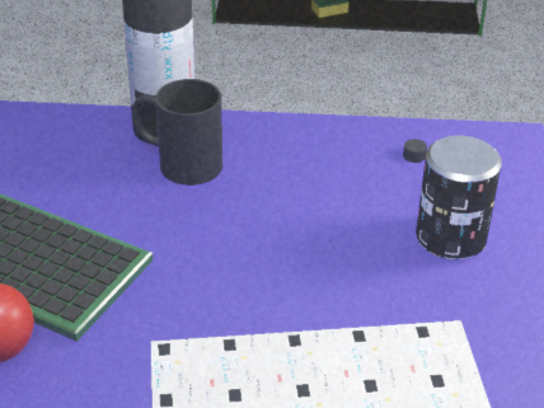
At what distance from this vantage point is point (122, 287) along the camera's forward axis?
1042mm

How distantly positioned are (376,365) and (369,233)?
0.19 metres

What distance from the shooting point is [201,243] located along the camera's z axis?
110.7cm

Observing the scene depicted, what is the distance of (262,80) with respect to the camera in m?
2.79

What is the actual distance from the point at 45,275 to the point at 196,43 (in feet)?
6.42

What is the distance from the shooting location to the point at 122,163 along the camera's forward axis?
121.2cm

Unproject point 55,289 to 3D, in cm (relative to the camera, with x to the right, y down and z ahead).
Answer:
(-21.0, 8.3, 102.7)

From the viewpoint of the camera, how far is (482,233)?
1.08 meters

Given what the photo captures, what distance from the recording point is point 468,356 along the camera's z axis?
0.99 meters

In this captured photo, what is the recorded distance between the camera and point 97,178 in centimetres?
119.0

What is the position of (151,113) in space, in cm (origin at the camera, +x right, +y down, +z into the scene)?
(-13.7, -10.3, 121.2)

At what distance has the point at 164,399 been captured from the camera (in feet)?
3.10

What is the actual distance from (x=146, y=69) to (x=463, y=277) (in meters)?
0.41

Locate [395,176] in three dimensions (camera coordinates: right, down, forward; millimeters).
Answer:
(140, -32, 1201)

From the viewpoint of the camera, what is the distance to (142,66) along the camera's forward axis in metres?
1.18
